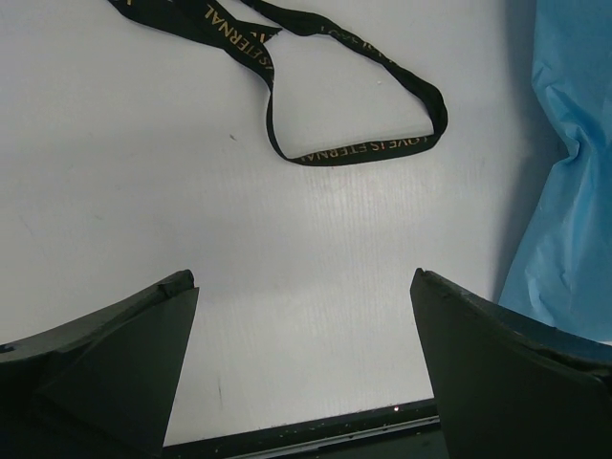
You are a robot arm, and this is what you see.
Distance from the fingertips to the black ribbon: 10.0 in.
